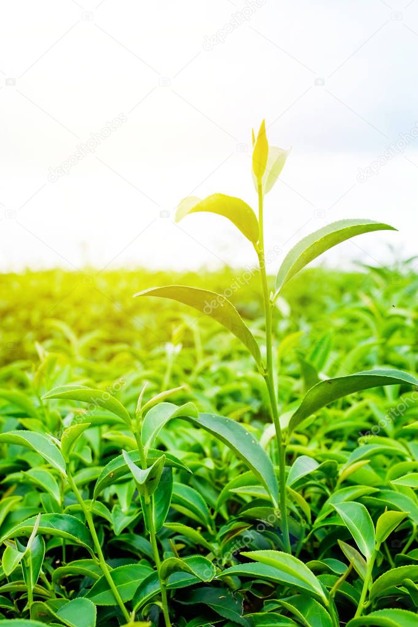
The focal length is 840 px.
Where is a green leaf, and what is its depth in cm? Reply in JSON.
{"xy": [210, 309], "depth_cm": 36.0}
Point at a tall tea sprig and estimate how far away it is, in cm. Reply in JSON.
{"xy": [268, 322], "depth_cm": 36.0}
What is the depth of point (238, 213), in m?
0.360
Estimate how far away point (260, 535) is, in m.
0.402
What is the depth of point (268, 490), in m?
0.379
